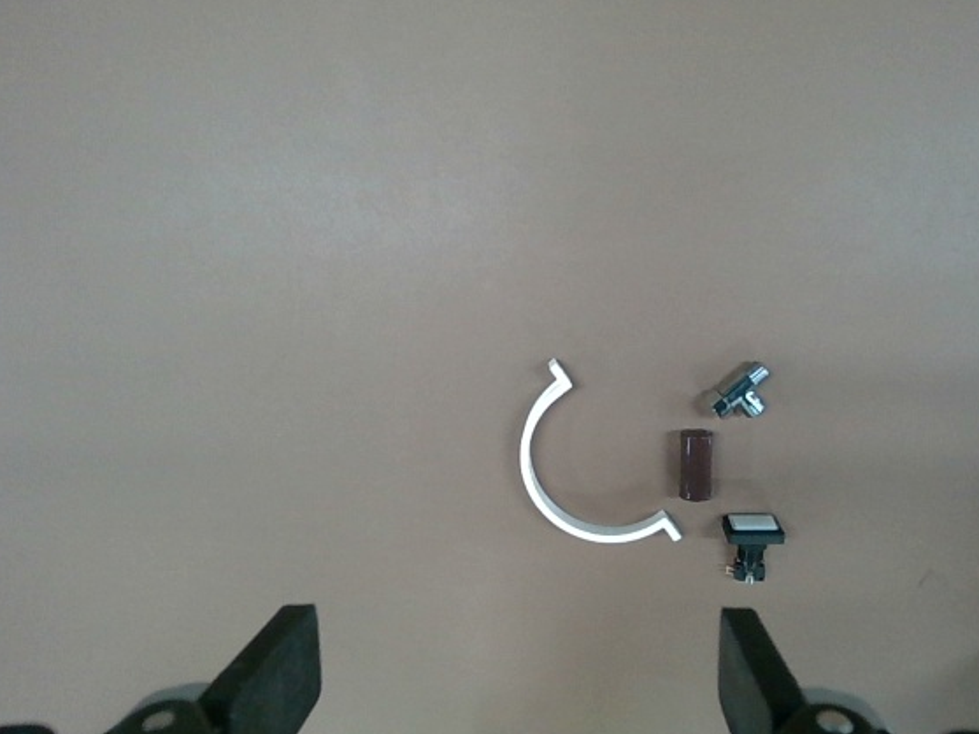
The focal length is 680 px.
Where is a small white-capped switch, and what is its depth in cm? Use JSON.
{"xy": [751, 536], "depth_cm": 61.0}
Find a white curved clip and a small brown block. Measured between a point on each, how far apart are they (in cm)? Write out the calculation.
White curved clip: at (537, 489), depth ≈ 62.2 cm
Small brown block: at (695, 462), depth ≈ 60.8 cm
Offset in the image plane ≈ 14.4 cm
Depth offset = 62.2 − 60.8 = 1.4 cm
Distance = √(offset in the image plane² + depth offset²) = √(14.4² + 1.4²) = 14.5 cm
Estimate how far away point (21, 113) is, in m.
0.592
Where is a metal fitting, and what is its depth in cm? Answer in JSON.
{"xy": [741, 390], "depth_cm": 60.0}
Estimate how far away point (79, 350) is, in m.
0.627
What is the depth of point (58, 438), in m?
0.641
